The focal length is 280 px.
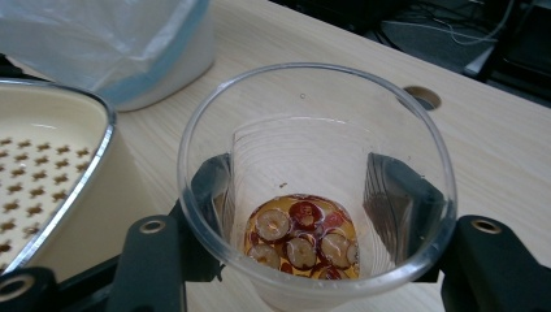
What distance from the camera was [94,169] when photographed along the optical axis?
0.119m

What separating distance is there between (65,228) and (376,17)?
183.0 centimetres

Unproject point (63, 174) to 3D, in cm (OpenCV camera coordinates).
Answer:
(-11.3, 1.0, 15.0)

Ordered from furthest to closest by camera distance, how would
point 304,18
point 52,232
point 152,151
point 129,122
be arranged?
point 304,18
point 129,122
point 152,151
point 52,232

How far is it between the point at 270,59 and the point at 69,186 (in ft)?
1.045

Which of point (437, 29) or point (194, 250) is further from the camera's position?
point (437, 29)

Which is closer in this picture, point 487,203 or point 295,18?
point 487,203

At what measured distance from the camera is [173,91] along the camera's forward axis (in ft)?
1.155

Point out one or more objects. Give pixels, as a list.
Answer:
- clear plastic cup (315, 189)

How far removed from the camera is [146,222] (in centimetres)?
7.1

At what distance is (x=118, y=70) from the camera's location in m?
0.279

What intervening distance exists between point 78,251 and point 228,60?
338 mm

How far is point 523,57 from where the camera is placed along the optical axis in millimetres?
765

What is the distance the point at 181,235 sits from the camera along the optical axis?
68mm

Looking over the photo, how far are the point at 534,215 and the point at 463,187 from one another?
2.19 inches

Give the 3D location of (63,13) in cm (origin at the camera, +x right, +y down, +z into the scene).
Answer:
(-17.1, -11.4, 22.6)

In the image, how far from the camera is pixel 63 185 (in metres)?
0.145

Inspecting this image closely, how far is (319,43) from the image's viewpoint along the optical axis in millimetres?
432
